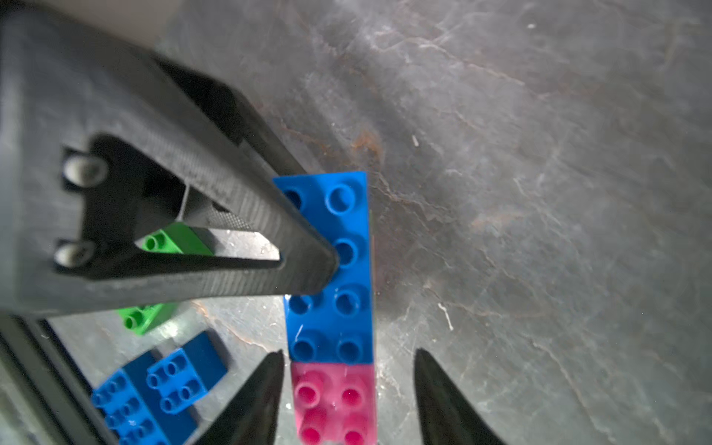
> The surface at <566, 59> and the surface at <250, 305>: how much farther off is the second one?
roughly 44 mm
> Find the depth of the surface at <571, 93>.
roughly 119 mm
> Which sits closer to the camera, the surface at <625, 178> or the surface at <143, 398>, in this frame?
the surface at <625, 178>
> Distance between the surface at <545, 107> and the surface at <571, 93> please
roughly 12 mm
> Report the point-to-point distance between the surface at <143, 398> and the surface at <637, 139>.
roughly 310 mm
> How far does the camera sit from the surface at <545, 107>?
roughly 122 mm
